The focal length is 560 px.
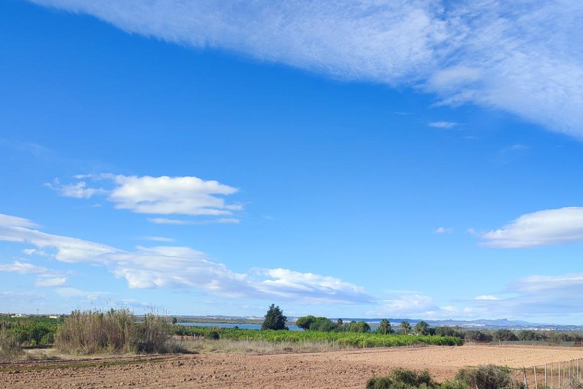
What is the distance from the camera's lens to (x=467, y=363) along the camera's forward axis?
43247 millimetres

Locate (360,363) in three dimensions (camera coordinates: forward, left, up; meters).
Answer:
(39.88, -5.08, -12.49)

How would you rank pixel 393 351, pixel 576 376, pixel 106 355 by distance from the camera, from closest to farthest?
pixel 576 376 → pixel 106 355 → pixel 393 351

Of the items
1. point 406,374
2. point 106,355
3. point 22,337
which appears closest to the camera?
point 406,374

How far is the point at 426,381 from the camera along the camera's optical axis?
1153 centimetres

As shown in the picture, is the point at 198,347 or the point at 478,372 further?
the point at 198,347

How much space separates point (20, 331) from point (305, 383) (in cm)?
2564

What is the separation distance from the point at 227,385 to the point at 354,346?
146 feet

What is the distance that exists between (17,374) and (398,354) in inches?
1590

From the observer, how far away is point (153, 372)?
27.6 meters

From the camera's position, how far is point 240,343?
170 ft

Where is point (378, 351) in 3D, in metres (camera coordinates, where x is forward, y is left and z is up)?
(60.65, -9.80, -17.68)

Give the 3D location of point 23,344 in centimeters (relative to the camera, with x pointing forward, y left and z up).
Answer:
(4427, 2051, -1171)

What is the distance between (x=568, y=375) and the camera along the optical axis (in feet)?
80.2

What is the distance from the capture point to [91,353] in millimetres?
38298

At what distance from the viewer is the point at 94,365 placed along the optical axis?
29847 millimetres

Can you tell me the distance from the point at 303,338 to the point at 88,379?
4514 centimetres

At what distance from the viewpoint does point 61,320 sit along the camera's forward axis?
42.6 m

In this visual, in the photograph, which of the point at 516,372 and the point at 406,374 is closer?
the point at 406,374

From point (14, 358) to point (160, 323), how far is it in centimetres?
1334

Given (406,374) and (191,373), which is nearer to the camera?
(406,374)

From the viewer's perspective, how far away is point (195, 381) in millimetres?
24221

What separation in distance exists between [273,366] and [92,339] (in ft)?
46.0
